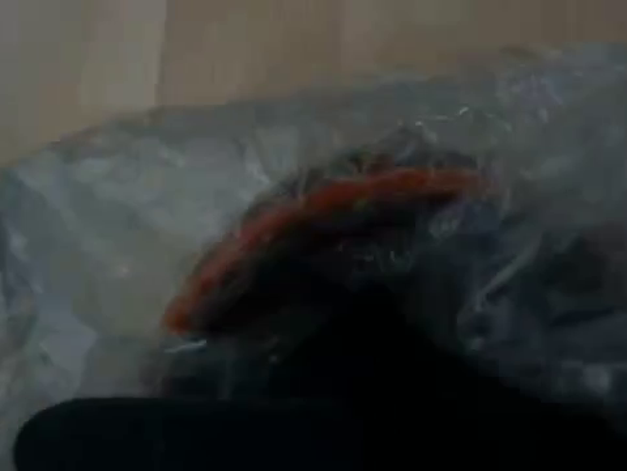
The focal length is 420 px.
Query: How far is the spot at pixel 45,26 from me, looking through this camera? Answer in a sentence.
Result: That's 19.8 centimetres.
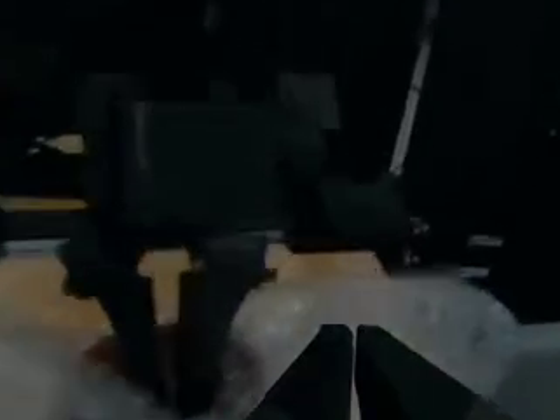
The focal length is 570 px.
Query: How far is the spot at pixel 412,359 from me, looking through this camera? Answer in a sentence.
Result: That's 8.5 centimetres.
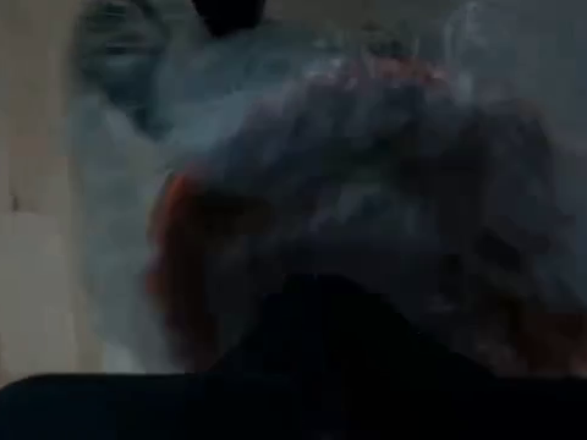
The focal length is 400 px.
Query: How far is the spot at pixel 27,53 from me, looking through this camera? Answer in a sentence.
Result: That's 15.4 centimetres.
